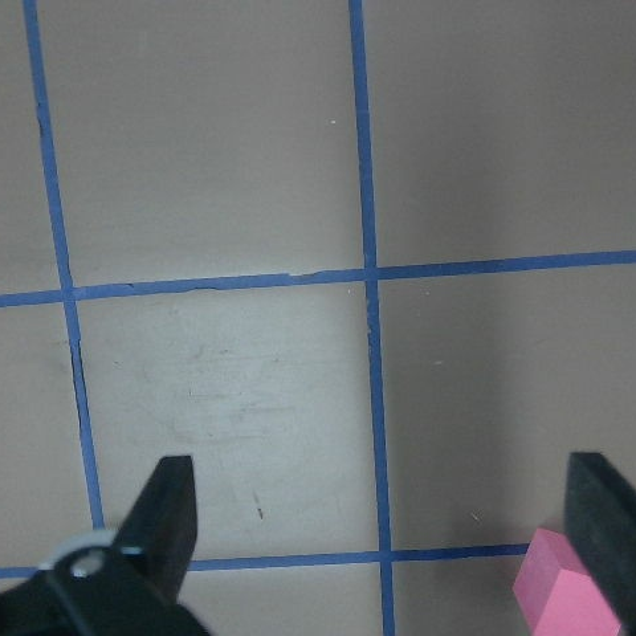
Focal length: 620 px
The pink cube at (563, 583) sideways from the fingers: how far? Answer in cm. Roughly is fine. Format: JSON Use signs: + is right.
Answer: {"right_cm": 15}
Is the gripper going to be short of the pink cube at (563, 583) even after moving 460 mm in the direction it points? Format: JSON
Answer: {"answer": false}
